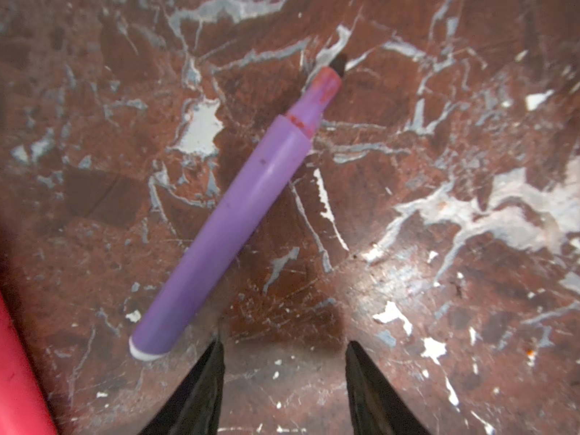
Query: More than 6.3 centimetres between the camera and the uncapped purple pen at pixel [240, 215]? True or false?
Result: true
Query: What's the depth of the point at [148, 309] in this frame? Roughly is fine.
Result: approximately 10 centimetres
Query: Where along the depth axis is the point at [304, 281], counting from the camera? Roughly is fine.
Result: approximately 10 centimetres
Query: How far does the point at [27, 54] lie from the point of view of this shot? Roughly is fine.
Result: approximately 9 centimetres
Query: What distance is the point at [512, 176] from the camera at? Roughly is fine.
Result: approximately 9 centimetres
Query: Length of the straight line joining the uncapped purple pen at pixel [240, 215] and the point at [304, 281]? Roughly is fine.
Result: approximately 4 centimetres
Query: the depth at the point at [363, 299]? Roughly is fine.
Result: approximately 10 centimetres
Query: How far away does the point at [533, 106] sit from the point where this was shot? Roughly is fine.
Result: approximately 9 centimetres
